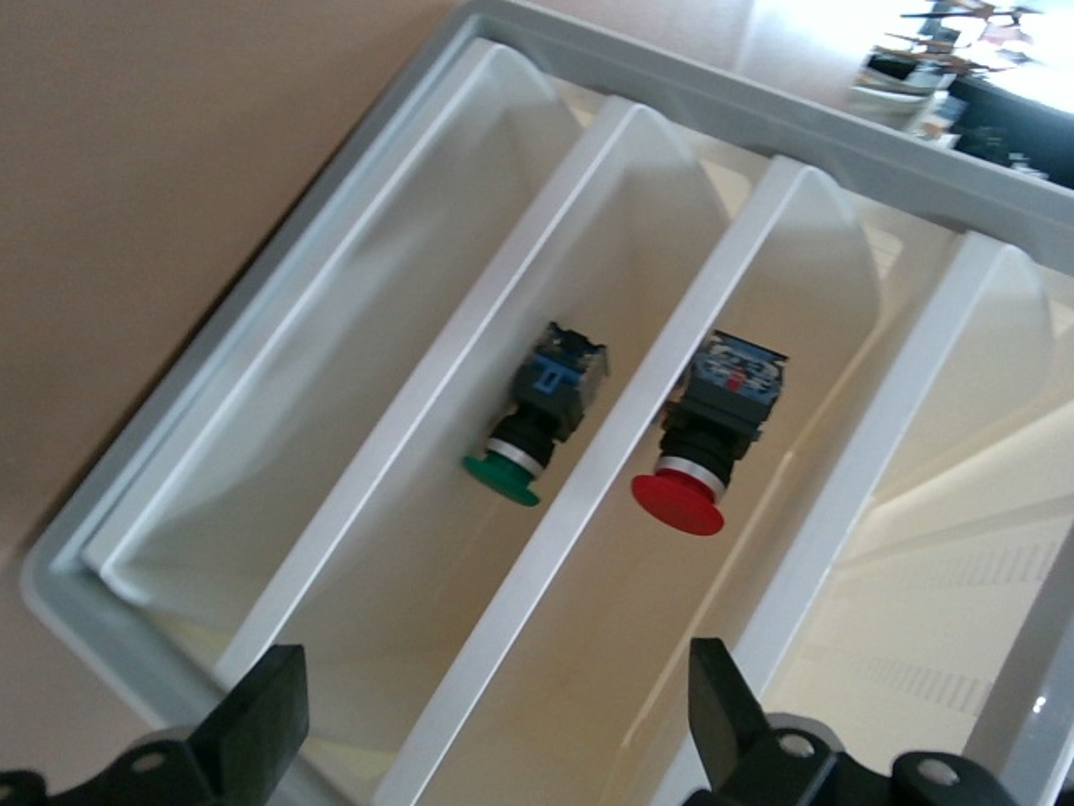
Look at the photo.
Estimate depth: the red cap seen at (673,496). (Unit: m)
It's 0.250 metres away.

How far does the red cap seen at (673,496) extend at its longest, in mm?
Best guess, 37 millimetres.

